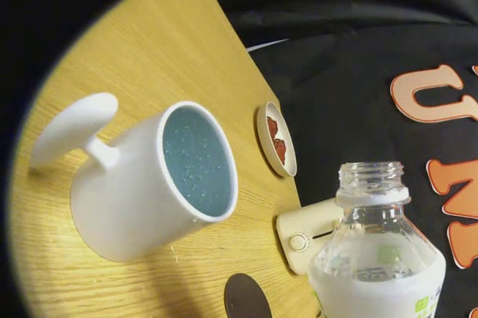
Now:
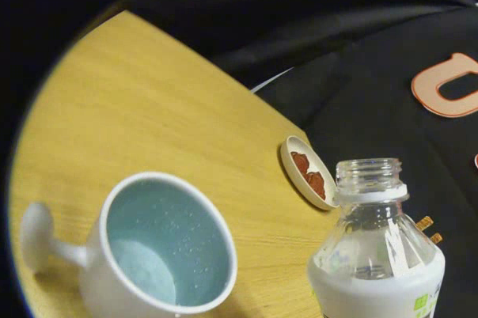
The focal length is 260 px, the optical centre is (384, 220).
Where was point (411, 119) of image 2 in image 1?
[381, 113]
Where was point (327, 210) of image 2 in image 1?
[283, 177]
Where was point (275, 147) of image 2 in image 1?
[254, 108]
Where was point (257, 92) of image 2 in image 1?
[250, 53]
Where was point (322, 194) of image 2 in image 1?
[283, 161]
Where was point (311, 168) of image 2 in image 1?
[278, 135]
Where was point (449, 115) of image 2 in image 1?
[415, 119]
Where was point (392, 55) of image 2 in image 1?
[385, 52]
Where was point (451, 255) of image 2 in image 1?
hidden
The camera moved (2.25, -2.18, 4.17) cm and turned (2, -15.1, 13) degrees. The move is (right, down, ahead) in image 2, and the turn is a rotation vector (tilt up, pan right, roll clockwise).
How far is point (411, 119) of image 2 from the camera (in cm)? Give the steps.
Match in image 1: (381, 113)
Lens distortion: too large to triangulate
Depth by eye ≈ 69.2 cm
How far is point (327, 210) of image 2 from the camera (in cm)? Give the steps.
Match in image 1: (283, 177)
Lens distortion: too large to triangulate
Depth by eye ≈ 49.3 cm
